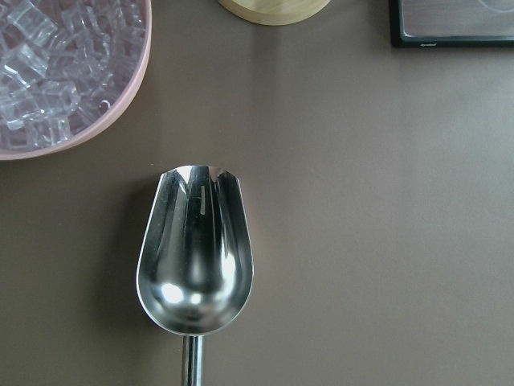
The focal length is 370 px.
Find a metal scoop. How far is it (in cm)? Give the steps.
Pixel: (195, 267)
Edge pixels: (138, 263), (249, 287)
Size in the image = sqrt((249 - 138)**2 + (287 - 263)**2) = 114 px
Actual size ~ 9.8 cm
Depth = focal length * actual size / size in the image = 370 * 9.8 / 114 = 31.8 cm
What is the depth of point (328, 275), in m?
0.37
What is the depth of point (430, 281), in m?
0.38
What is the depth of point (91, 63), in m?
0.30
